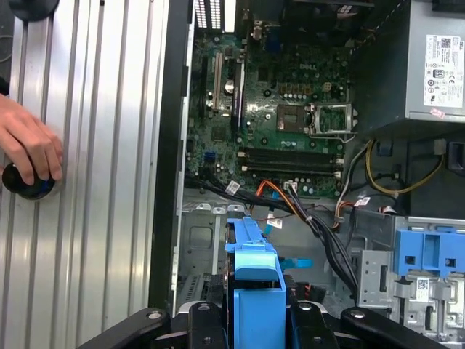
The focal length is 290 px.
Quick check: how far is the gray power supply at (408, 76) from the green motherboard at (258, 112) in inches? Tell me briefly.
roughly 8.0 inches

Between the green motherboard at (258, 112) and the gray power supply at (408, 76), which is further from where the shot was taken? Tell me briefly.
Probably the green motherboard.

